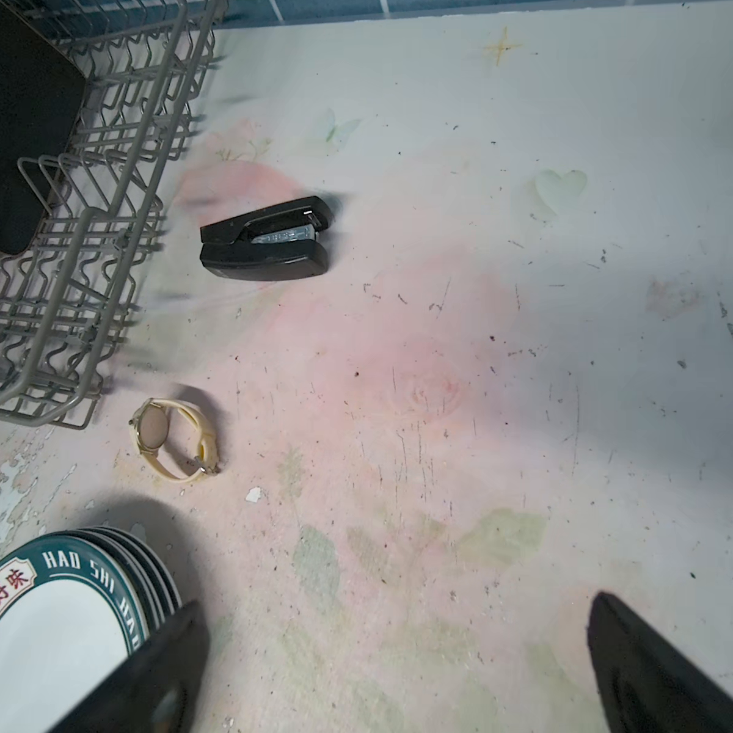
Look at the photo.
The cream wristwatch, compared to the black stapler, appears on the left side in the image.
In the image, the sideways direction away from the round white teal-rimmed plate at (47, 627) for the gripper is right.
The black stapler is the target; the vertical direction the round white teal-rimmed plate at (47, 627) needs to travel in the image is up.
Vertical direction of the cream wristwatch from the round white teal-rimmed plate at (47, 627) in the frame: up
